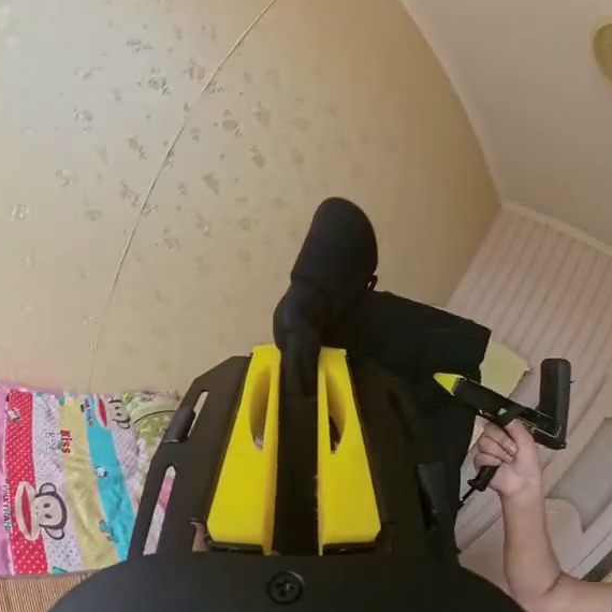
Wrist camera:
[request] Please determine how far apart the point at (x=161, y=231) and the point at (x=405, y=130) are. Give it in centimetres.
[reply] 150.8 centimetres.
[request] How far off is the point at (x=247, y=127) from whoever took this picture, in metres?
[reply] 1.187 metres.
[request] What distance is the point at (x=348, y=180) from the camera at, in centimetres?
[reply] 159.5 centimetres.
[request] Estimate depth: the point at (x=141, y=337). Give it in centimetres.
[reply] 125.5 centimetres.
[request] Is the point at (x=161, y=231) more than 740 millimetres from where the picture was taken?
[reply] Yes.
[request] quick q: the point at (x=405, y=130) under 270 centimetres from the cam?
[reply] Yes.
